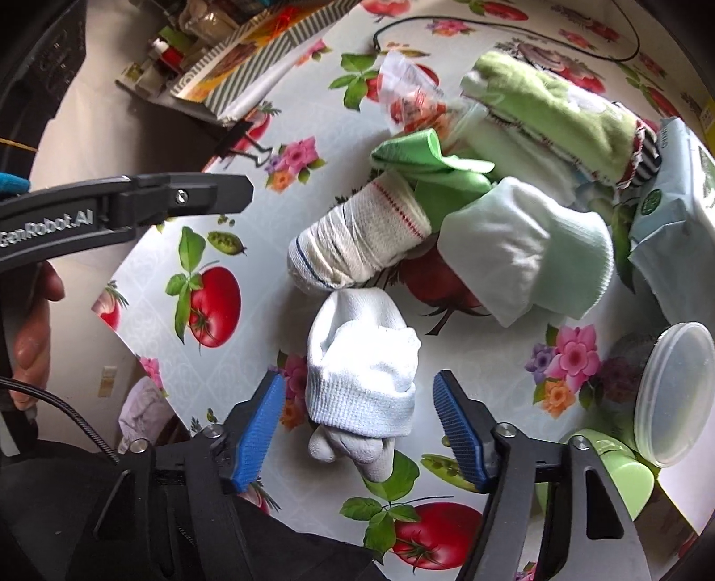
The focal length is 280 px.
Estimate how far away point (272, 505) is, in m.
0.166
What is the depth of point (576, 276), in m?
0.093
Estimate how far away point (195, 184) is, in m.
0.089
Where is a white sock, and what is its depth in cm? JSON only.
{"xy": [368, 233], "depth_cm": 12.6}
